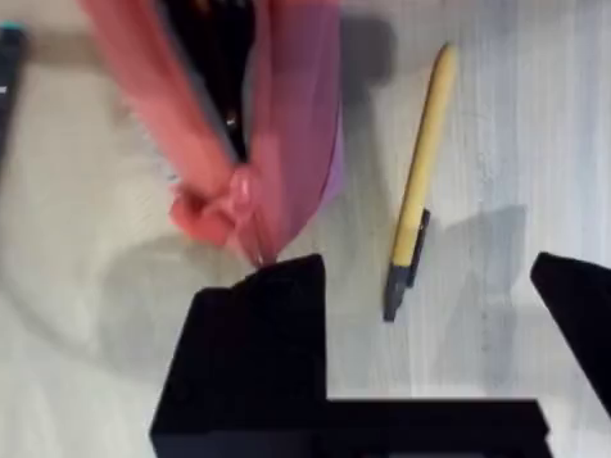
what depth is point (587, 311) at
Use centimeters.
It's roughly 16.8 centimeters from the lens.
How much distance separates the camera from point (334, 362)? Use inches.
Depth: 10.5 inches.
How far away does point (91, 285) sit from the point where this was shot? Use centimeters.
I'd estimate 23.9 centimeters.
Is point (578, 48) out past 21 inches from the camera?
No.
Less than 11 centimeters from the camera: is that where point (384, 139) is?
No.
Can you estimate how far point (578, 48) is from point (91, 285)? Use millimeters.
Looks like 281 millimeters.
